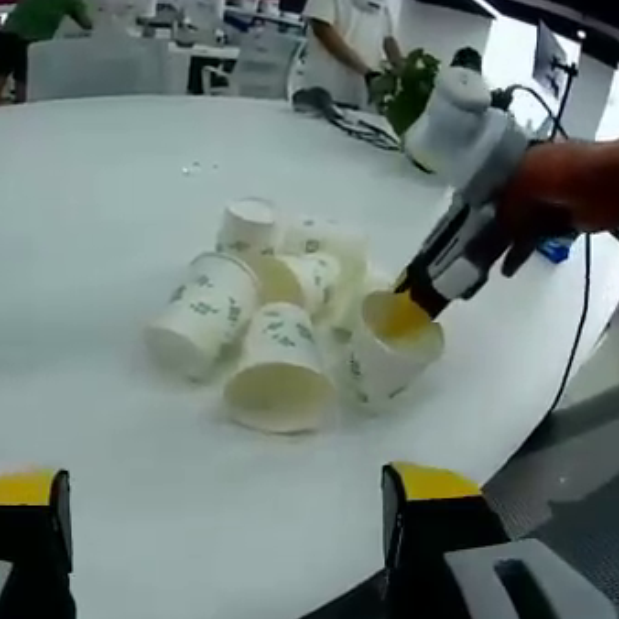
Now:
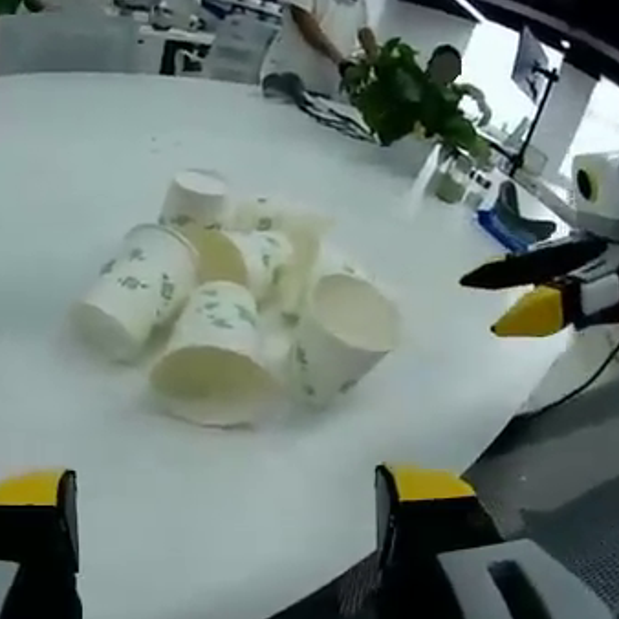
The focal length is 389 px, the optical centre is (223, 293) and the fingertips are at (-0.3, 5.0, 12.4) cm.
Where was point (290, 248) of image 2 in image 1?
[338, 268]
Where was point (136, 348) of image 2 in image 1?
[207, 366]
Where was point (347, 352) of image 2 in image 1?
[395, 362]
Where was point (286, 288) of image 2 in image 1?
[336, 305]
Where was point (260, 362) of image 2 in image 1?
[321, 374]
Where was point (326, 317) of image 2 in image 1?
[375, 331]
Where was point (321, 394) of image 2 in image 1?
[374, 401]
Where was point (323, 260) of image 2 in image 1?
[368, 278]
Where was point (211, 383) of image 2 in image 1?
[277, 395]
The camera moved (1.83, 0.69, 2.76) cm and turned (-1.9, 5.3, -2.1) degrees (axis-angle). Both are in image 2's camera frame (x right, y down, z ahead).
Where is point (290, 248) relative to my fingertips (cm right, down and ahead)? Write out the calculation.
Match in image 1: (338, 268)
Lens distortion: too large to triangulate
Depth by eye: about 33.3 cm
Right of the camera: about 5.8 cm
Down from the camera: about -4.0 cm
From the fingertips = (right, down, depth) - fingertips = (5.8, -4.0, 33.3) - (-0.3, 5.0, 12.4) = (6.1, -9.0, 20.9) cm
If I closed now, would that point be between the fingertips? no
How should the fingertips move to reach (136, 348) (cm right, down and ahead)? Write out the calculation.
Match in image 1: (207, 366)
Lens distortion: too large to triangulate
Depth by eye: about 25.8 cm
Right of the camera = (x - centre x) * depth / focal length = (136 - 223) * 25.8 / 389 = -5.8 cm
Down from the camera = (y - centre y) * depth / focal length = (348 - 293) * 25.8 / 389 = 3.6 cm
From the fingertips = (right, down, depth) - fingertips = (-5.8, 3.6, 25.8) - (-0.3, 5.0, 12.4) = (-5.5, -1.4, 13.4) cm
If I closed now, would that point be between the fingertips? no
